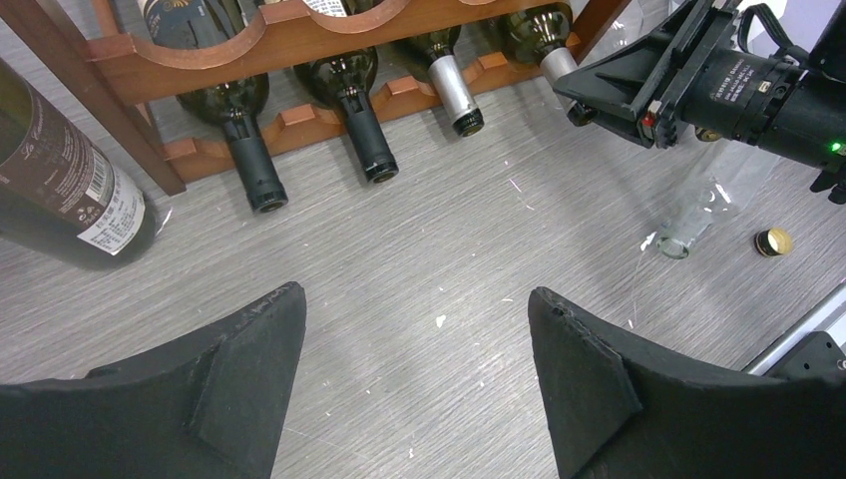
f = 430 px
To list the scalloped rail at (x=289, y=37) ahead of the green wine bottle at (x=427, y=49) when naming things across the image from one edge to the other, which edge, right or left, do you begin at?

left

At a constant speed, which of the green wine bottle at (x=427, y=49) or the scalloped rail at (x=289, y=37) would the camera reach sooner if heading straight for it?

the scalloped rail

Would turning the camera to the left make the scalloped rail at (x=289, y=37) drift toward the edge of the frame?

no

